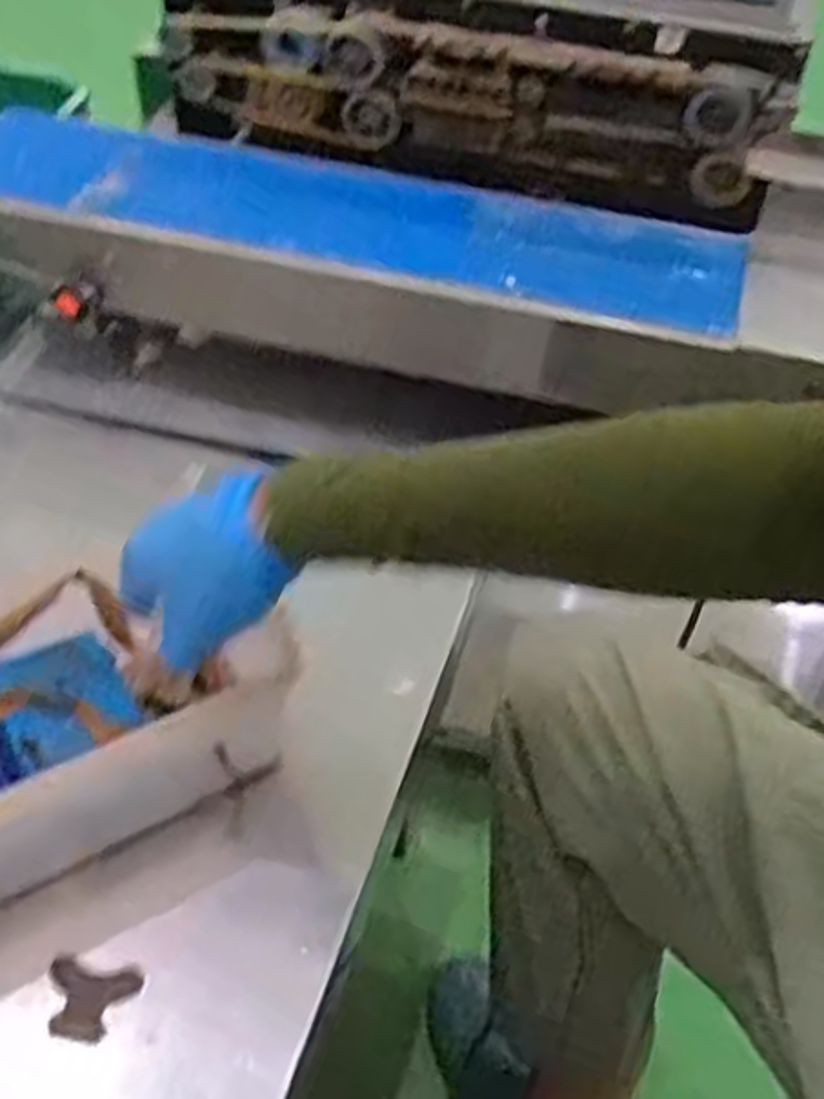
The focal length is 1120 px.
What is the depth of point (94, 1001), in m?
0.59
